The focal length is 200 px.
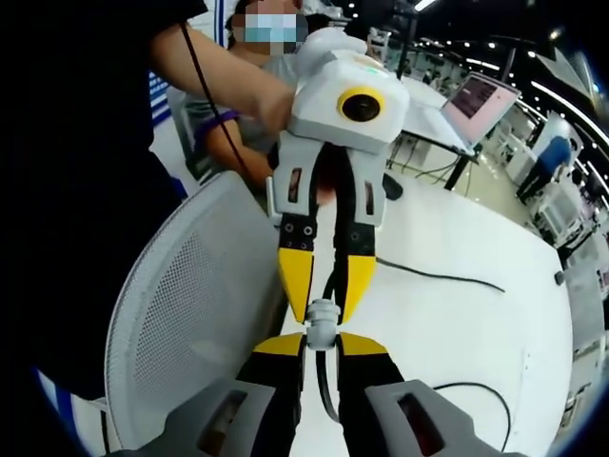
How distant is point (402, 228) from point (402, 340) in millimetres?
230

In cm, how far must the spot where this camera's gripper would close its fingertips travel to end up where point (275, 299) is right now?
21.7

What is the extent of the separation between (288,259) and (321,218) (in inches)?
11.08

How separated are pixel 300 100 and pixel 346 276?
0.114 m

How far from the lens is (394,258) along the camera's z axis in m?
0.355

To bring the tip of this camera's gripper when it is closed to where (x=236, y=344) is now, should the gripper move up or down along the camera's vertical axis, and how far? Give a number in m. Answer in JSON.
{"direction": "down", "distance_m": 0.094}

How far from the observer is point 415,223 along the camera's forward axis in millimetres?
411

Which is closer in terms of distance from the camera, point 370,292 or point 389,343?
point 389,343

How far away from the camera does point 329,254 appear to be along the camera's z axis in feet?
1.148

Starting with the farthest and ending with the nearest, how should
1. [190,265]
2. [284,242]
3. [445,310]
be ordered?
[445,310] → [190,265] → [284,242]

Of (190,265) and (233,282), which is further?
(233,282)

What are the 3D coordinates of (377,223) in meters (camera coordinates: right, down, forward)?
(0.046, -0.010, 0.140)

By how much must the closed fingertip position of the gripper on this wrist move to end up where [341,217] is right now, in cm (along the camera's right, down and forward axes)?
(1.7, -7.6, 2.0)

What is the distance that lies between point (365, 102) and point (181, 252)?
22.3 cm

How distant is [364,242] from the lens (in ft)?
0.441

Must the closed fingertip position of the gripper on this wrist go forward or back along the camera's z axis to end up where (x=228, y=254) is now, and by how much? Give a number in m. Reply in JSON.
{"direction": "forward", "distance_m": 0.122}

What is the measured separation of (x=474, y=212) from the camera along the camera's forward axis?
46.1cm

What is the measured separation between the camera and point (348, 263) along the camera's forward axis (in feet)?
0.422

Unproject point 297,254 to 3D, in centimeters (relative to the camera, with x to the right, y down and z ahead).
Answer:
(-0.9, 1.1, 12.1)

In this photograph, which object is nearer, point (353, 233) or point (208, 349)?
point (353, 233)

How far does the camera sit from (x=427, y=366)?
0.240 metres

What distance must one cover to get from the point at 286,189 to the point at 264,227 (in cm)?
18.7

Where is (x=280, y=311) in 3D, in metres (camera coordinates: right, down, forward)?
(-0.055, 0.128, 0.323)

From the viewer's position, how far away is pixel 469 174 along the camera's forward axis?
1989 mm

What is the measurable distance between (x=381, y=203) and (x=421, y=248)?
292 mm

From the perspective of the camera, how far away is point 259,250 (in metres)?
0.299

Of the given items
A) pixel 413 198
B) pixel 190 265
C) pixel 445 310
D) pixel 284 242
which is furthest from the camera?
pixel 413 198
